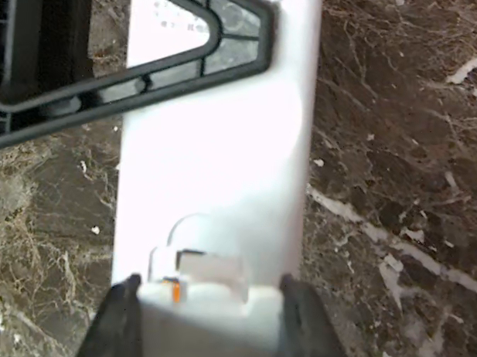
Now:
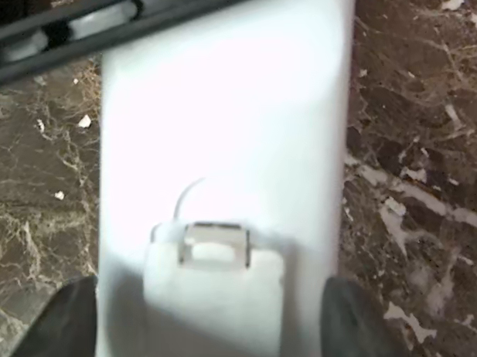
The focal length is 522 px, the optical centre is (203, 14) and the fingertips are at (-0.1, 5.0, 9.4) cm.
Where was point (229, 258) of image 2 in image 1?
[226, 294]
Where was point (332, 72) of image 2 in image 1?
[293, 140]
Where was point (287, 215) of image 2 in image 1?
[253, 249]
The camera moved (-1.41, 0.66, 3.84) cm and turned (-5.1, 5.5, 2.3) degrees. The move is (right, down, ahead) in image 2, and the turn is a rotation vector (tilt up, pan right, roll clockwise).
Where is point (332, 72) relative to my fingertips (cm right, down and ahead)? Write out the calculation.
In image 1: (293, 140)
Lens distortion: small
Without the rotation = (293, 140) rotated by (5.1, -5.5, -2.3) degrees = (245, 88)
Parallax in x = 245 − 332 = -87 px
Pixels from centre = 245 − 203 = 42 px
Depth = (focal length × move right − pixels from centre × move ahead) ÷ parallax = (522 × (-1.41) − 42 × 3.84) ÷ (-87) = (-736.02 − 161.28) ÷ (-87) = -897.3 ÷ (-87) = 10.3 cm
Right of the camera = (x − centre x) × depth ÷ focal length = (332 − 203) × 10.3 ÷ 522 = 2.5 cm
Down from the camera = (y − centre y) × depth ÷ focal length = (72 − 14) × 10.3 ÷ 522 = 1.1 cm
Offset = (right, down, depth) − fingertips = (2.5, 1.1, 10.3) − (-0.1, 5.0, 9.4) = (2.6, -3.9, 0.9) cm
Would closing now pinch that exact spot? no
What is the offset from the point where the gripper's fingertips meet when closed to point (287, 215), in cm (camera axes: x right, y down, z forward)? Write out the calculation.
In image 1: (253, 249)
Lens distortion: small
Without the rotation = (253, 249) rotated by (5.1, -5.5, -2.3) degrees = (210, 193)
Parallax in x = 210 − 287 = -77 px
Pixels from centre = 210 − 203 = 7 px
Depth = (focal length × move right − pixels from centre × move ahead) ÷ parallax = (522 × (-1.41) − 7 × 3.84) ÷ (-77) = (-736.02 − 26.88) ÷ (-77) = -762.9 ÷ (-77) = 9.9 cm
Right of the camera ≈ 1.6 cm
Down from the camera ≈ 3.6 cm
Offset = (right, down, depth) − fingertips = (1.6, 3.6, 9.9) − (-0.1, 5.0, 9.4) = (1.7, -1.4, 0.5) cm
Would closing now pinch that exact spot? maybe
